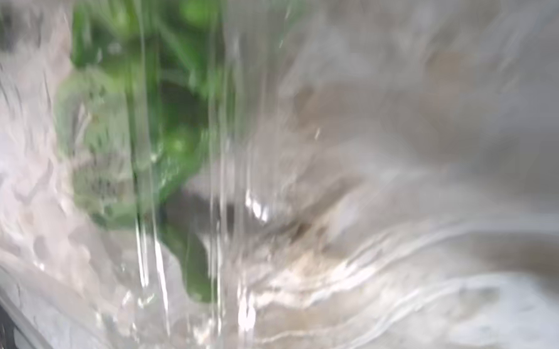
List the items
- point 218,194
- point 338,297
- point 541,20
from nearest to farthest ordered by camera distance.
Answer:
point 541,20
point 338,297
point 218,194

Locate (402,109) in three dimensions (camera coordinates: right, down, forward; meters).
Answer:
(0.034, -0.017, 0.138)

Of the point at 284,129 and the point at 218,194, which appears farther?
the point at 218,194

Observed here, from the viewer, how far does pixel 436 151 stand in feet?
0.441

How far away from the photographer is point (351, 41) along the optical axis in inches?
5.64

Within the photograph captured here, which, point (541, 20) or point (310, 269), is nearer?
point (541, 20)

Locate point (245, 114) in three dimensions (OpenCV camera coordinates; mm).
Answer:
(-15, -21, 170)

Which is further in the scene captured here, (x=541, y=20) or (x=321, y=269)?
(x=321, y=269)

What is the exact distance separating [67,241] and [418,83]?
0.795 feet

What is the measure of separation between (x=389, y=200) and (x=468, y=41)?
4.5 centimetres

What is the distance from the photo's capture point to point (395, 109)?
13.9 cm

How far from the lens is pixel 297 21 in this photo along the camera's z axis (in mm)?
153

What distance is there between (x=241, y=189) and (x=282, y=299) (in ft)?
0.149

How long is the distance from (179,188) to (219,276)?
43 millimetres

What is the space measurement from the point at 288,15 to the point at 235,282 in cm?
10.3

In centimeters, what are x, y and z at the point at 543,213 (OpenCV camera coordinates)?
(6.4, 1.0, 12.3)

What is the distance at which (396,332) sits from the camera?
5.83 inches

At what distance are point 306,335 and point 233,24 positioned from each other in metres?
0.117

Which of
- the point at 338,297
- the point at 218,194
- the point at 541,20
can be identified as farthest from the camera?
the point at 218,194

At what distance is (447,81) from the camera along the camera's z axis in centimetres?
13.1

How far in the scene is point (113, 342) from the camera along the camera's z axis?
0.844 feet

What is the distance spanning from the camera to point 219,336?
0.198 meters

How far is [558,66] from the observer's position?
11.8 cm
